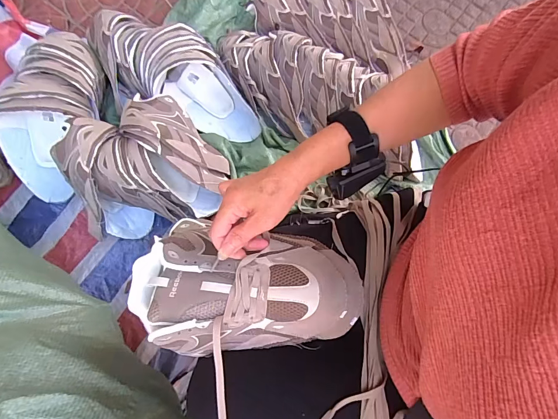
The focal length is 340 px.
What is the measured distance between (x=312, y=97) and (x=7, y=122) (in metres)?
0.638

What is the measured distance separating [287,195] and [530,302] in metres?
0.222

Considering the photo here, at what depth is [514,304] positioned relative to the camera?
0.199 metres

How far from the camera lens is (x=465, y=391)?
223 millimetres

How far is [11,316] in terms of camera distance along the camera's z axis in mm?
501

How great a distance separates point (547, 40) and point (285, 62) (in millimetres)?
557

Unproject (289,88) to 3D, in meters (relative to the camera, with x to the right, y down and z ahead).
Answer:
(0.024, -0.271, 0.759)

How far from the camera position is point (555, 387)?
0.559 ft

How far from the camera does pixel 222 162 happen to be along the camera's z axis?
0.761 m

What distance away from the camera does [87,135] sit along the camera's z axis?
64.2 centimetres

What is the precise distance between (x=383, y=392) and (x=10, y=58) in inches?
40.22

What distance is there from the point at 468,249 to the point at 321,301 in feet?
0.567

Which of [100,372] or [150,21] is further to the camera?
[150,21]

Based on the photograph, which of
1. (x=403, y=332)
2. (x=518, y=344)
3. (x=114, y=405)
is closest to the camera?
(x=518, y=344)

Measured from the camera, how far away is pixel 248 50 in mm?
743

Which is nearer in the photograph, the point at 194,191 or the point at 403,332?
the point at 403,332

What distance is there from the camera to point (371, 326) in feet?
1.316

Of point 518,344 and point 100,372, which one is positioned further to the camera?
point 100,372

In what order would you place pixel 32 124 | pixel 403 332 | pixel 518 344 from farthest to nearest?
pixel 32 124
pixel 403 332
pixel 518 344

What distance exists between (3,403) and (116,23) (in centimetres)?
70.6

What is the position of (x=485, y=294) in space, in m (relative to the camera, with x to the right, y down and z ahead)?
(0.133, 0.055, 0.217)

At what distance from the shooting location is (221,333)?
1.249 ft

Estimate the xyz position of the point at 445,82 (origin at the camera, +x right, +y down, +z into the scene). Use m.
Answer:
(0.166, -0.126, 0.336)
